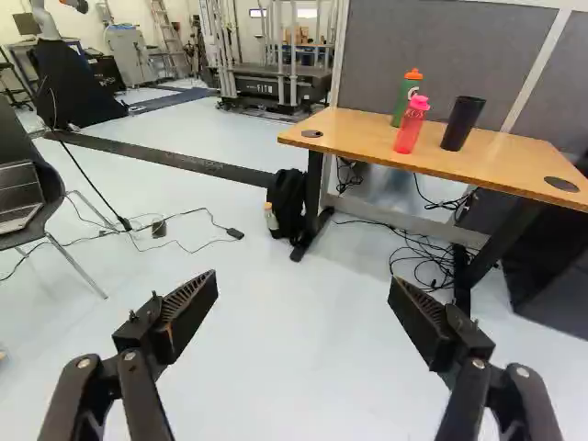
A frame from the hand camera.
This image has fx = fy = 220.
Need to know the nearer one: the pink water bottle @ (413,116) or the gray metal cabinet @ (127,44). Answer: The pink water bottle.
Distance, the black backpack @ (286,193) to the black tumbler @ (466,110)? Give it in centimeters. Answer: 85 cm.
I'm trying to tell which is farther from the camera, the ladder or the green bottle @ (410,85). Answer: The ladder.
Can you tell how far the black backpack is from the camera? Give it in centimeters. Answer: 124 cm.
